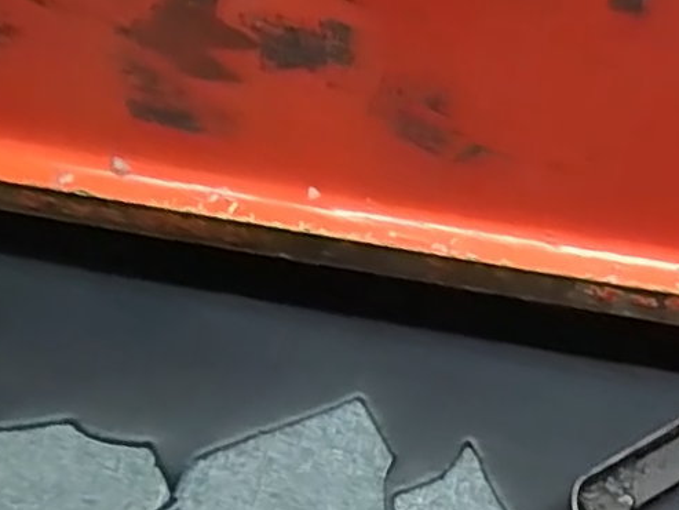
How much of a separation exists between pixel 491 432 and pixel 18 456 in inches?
9.54

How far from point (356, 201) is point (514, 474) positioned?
16.4 cm

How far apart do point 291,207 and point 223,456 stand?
0.136 metres

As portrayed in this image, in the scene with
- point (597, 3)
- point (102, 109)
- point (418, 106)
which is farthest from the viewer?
point (102, 109)

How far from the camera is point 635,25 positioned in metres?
0.359

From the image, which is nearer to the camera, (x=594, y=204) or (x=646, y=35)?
(x=646, y=35)

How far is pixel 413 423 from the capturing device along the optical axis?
0.459 metres

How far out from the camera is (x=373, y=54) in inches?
15.80

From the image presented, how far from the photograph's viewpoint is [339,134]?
17.23 inches

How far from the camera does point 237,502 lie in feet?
1.417

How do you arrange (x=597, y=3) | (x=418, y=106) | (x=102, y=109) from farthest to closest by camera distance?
(x=102, y=109) → (x=418, y=106) → (x=597, y=3)

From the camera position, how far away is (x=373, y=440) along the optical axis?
452 millimetres

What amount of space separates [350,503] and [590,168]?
8.13 inches

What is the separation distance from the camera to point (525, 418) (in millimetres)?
463

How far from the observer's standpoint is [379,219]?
46.6 cm

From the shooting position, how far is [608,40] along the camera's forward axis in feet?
1.208

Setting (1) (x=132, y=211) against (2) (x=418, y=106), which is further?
(1) (x=132, y=211)

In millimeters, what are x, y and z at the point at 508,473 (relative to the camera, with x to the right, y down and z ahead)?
(88, 113, 436)

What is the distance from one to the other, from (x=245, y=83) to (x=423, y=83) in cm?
8.9

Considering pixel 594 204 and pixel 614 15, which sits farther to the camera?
pixel 594 204

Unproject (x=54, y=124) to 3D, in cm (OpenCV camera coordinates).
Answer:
(-14.4, -6.5, 48.0)

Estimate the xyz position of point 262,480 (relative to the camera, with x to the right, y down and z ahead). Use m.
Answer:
(-0.038, 0.114, 0.439)

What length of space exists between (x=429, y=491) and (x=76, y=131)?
259mm
